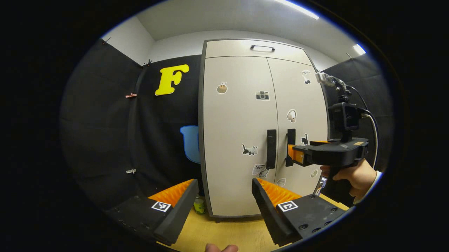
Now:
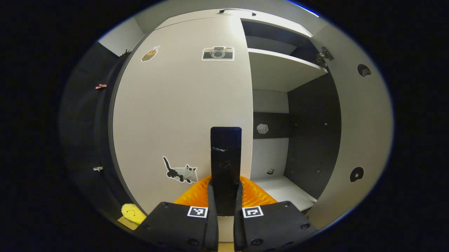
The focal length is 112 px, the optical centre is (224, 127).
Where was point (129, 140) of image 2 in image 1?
[220, 138]
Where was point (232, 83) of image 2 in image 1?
[270, 112]
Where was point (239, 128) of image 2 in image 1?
[276, 130]
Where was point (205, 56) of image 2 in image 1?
[257, 97]
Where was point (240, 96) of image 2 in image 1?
[273, 117]
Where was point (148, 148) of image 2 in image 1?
[234, 140]
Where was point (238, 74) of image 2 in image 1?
[272, 107]
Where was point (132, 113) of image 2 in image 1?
[221, 124]
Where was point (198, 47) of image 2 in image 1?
[252, 90]
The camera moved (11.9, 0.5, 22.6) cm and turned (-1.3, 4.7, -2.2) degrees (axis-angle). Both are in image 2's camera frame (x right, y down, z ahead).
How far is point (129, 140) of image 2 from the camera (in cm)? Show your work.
Match in image 1: (220, 138)
Lens distortion: too large to triangulate
Depth ≈ 14.3 cm
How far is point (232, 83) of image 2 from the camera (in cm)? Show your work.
Match in image 1: (270, 112)
Lens distortion: too large to triangulate
Depth ≈ 14.4 cm
